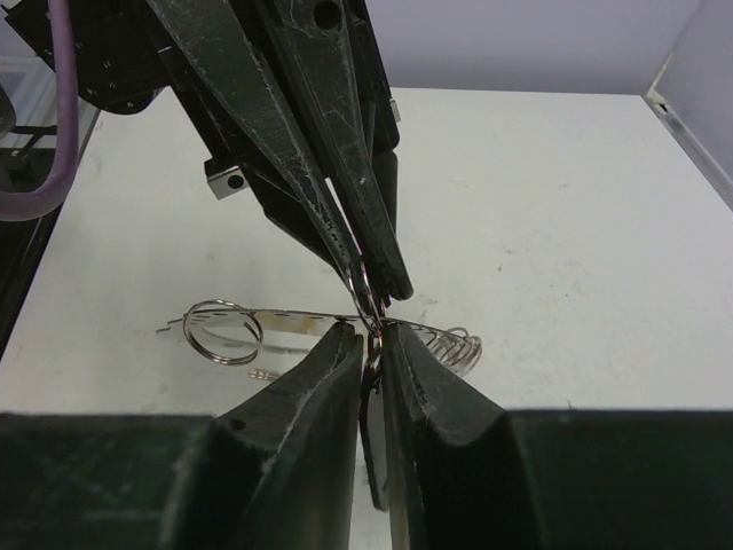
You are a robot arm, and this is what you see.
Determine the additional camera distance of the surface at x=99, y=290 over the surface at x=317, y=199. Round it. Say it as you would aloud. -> eleven inches
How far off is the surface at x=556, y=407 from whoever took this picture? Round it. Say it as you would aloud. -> fifteen inches
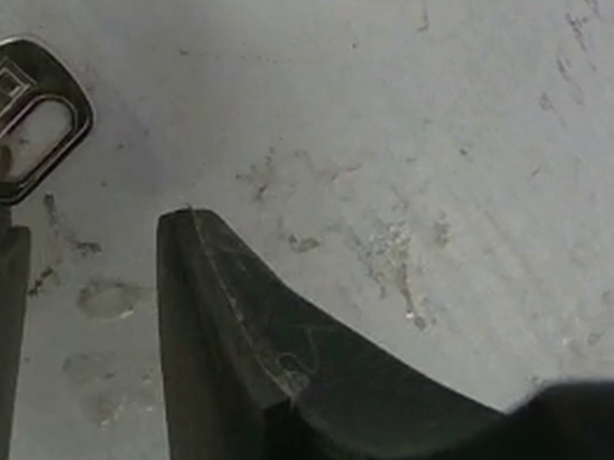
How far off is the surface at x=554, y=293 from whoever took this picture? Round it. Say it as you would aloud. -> seven inches
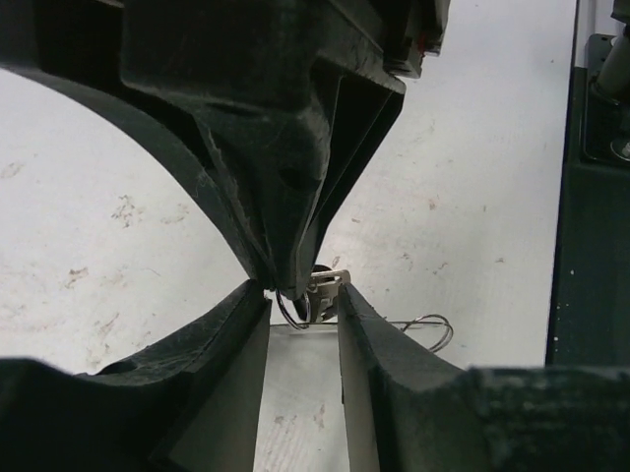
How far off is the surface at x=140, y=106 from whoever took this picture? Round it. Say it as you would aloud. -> three inches
